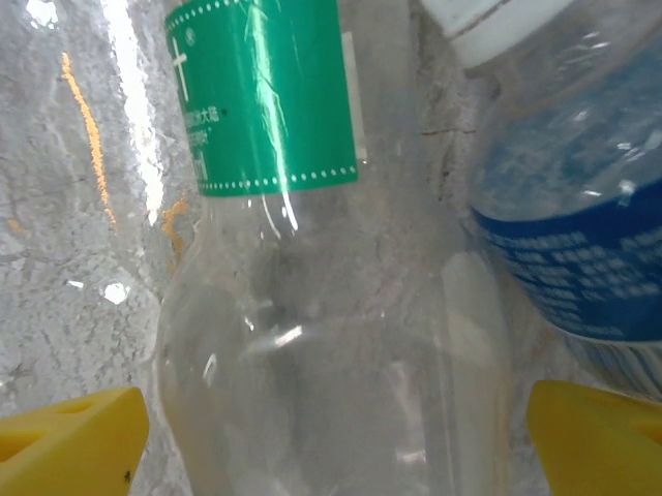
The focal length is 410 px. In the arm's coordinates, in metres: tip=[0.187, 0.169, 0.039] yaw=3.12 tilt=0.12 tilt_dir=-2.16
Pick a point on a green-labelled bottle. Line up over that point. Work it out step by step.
Green-labelled bottle: pixel (310, 310)
Going straight down, the gripper lands at: (329, 334)
Offset right in the image: about -0.005 m
Offset up in the image: about 0.008 m
Image right, in the arm's axes = (cos(yaw), sin(yaw)) = (cos(3.12), sin(3.12)) = (-1.000, 0.022)
Image up, in the arm's axes = (-sin(yaw), cos(yaw)) = (-0.022, -1.000)
Move = offset right * image right + offset up * image up = -0.005 * (-1.000, 0.022) + 0.008 * (-0.022, -1.000) = (0.005, -0.008) m
New position = tip + move = (0.187, 0.169) + (0.005, -0.008) = (0.192, 0.161) m
Distance to move = sqrt(0.005^2 + (-0.008)^2) = 0.009 m
Lined up before the move (within 0.02 m)? 0.009 < 0.02, so yes
